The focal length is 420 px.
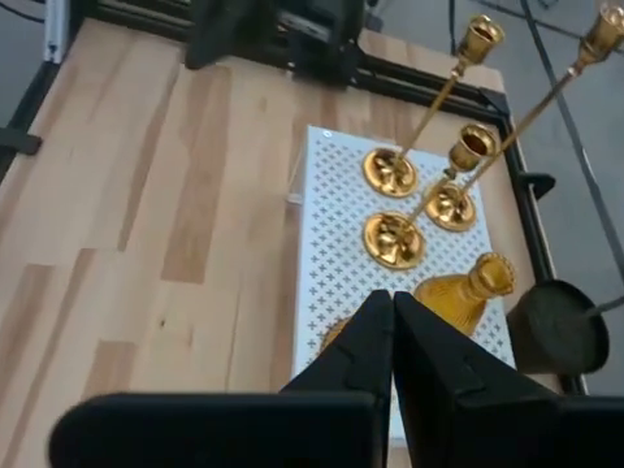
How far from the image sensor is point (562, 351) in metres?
0.477

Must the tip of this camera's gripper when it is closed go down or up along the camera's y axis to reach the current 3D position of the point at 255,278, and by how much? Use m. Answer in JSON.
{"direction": "down", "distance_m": 0.035}

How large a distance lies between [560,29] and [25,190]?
379.8 centimetres

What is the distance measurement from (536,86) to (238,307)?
9.341 ft

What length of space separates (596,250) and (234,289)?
2.164 m

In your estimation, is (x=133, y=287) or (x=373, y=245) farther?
(x=133, y=287)

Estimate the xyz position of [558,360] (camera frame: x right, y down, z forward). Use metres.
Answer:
(0.287, 0.148, 0.464)

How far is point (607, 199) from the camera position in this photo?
2.243 metres

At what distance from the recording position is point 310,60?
709mm

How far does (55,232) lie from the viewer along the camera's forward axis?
49.0 cm

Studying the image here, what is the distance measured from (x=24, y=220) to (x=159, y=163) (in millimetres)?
160

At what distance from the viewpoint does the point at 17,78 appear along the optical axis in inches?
23.05

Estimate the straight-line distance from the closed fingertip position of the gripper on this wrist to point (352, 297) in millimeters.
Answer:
282

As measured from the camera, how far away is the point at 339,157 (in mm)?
466

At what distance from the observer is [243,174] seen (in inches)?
23.34

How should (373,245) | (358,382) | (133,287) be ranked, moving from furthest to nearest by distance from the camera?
(133,287), (373,245), (358,382)

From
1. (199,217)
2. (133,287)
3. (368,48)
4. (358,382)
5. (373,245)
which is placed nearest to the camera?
(358,382)

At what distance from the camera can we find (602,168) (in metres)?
2.379

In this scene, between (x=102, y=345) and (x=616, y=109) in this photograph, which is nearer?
(x=102, y=345)

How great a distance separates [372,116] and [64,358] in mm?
552

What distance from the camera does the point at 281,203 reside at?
1.919 ft

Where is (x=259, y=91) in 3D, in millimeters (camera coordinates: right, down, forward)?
(-82, -225, 680)

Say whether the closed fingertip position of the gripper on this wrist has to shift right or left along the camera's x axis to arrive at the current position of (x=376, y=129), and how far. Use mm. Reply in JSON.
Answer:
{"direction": "right", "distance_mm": 88}

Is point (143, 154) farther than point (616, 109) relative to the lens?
No

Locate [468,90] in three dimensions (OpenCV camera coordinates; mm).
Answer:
(309, -284, 807)

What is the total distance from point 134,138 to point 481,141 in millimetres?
456

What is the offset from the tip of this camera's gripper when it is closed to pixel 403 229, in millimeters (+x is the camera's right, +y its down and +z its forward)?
(74, -24, 322)
